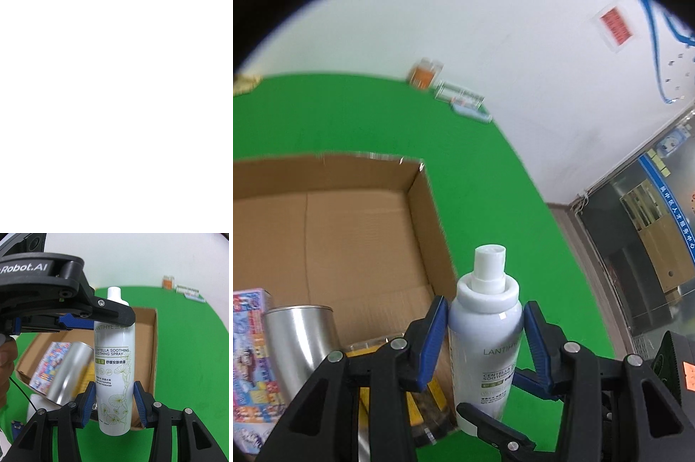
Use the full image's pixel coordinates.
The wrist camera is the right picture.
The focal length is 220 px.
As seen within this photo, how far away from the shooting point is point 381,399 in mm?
50

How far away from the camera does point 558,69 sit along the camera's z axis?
2.434 ft

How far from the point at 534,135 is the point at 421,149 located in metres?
0.96

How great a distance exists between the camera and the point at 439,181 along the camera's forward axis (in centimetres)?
40.8

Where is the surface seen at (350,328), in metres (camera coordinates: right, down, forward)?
(-0.128, 0.105, 0.201)

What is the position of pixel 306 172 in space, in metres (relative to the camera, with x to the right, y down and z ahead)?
(-0.212, -0.081, 0.231)

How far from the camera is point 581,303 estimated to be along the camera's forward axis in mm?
434

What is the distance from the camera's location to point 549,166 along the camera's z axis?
4.881 ft

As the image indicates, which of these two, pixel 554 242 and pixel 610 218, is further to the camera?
pixel 610 218

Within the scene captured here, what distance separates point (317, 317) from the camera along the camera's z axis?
131mm

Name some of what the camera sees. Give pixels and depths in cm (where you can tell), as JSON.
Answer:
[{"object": "silver can", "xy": [300, 341]}, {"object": "orange jar", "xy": [423, 73], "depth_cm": 59.7}, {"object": "colourful flat box", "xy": [234, 359]}, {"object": "open cardboard box", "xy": [420, 227], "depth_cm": 30.5}, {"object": "white Centella spray bottle", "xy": [487, 341], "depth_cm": 9.7}]

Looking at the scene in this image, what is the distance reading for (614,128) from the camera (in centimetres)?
122.4

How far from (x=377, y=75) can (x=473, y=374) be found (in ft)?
2.56

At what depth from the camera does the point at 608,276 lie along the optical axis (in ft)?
6.51

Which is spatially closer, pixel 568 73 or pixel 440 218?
pixel 440 218

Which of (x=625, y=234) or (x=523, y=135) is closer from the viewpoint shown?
(x=523, y=135)

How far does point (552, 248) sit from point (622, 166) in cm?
198.8

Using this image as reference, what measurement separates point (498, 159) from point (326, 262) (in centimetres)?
49.1
